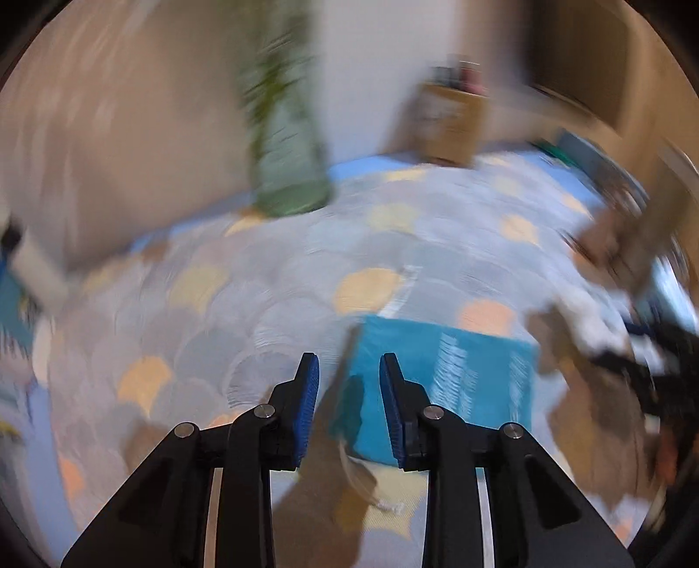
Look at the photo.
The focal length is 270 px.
Which is the more distant of the point at (x=283, y=171) and the point at (x=540, y=280)?
(A) the point at (x=283, y=171)
(B) the point at (x=540, y=280)
-> (A)
Distance of the teal pouch located at (x=437, y=385) from the lens?
(A) 0.150 m
(B) 0.071 m
(C) 0.662 m
(D) 0.315 m
-> (A)
What's the depth to the point at (x=321, y=311)?
(A) 0.193 m
(B) 0.135 m
-> (A)
Give me the depth of the point at (x=234, y=404).
(A) 0.708 m
(B) 0.151 m
(C) 0.327 m
(D) 1.533 m
-> (B)
What's the depth of the point at (x=351, y=211) in this frame?
(A) 0.261 m
(B) 0.464 m
-> (A)
Please tell me the depth of the point at (x=469, y=415) as seen from the camera.
(A) 0.603 m
(B) 0.139 m
(C) 0.290 m
(D) 1.256 m
-> (B)
Would you say the point at (x=277, y=349) sits under 0.1 m away from the camera?
(A) Yes
(B) No
-> (B)
In the actual world, the point at (x=321, y=311) is how far from the teal pouch located at (x=437, y=385)?
(A) 0.140 m
(B) 0.095 m
-> (B)
